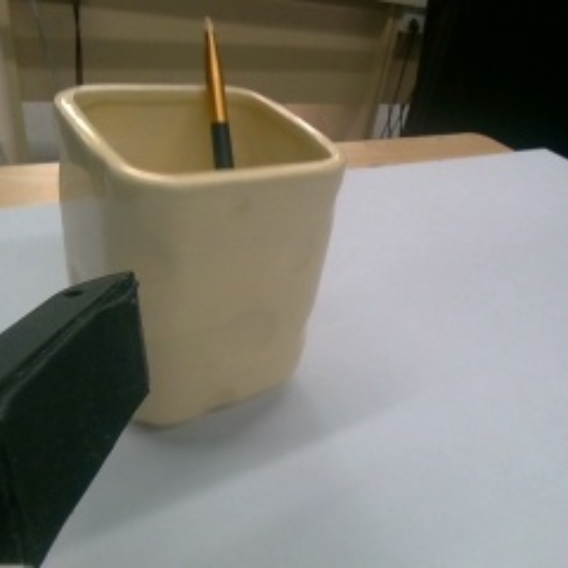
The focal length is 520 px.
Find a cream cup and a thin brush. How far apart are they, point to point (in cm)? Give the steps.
Cream cup: at (199, 249), depth ≈ 15.7 cm
Thin brush: at (216, 95), depth ≈ 21.2 cm
Offset in the image plane ≈ 6.8 cm
Depth offset = 21.2 − 15.7 = 5.5 cm
Straight-line distance = √(offset in the image plane² + depth offset²) = √(6.8² + 5.5²) = 8.7 cm
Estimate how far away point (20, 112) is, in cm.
138.1
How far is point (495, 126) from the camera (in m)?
1.32
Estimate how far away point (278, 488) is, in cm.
19.7
